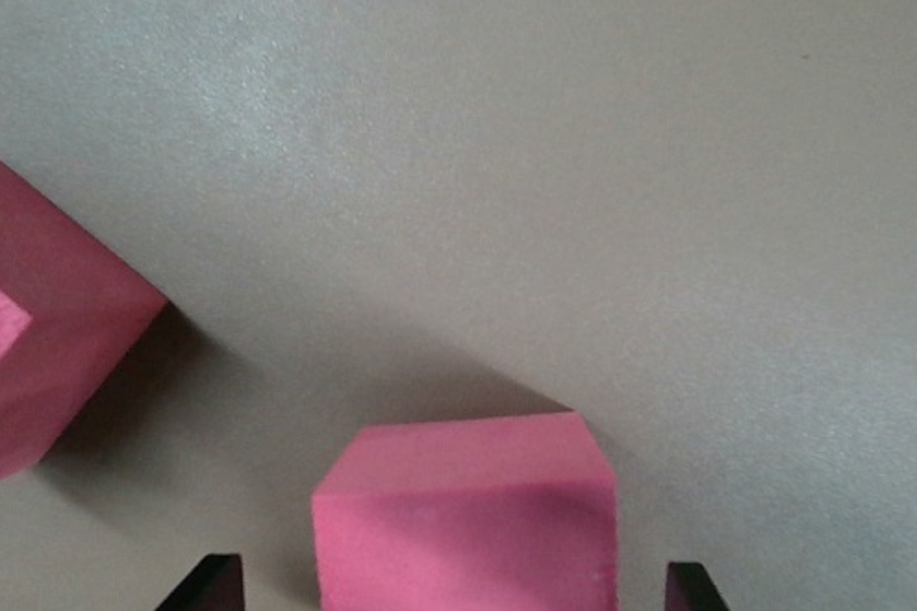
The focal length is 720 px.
| the reddish-pink block at [467, 536] distance from fingertips | 3 cm. |
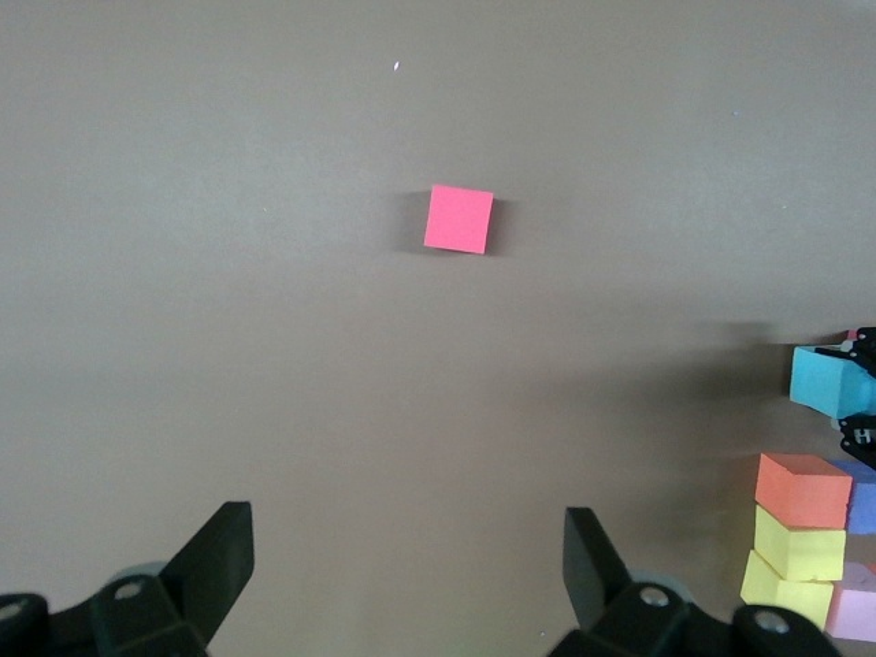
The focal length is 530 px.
| the pale pink block at [457, 225] distance from fingertips | 39 cm. |
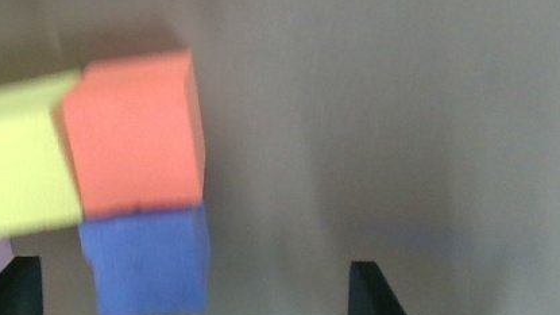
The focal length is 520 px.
| the orange block at [131, 110] distance from fingertips | 10 cm. |
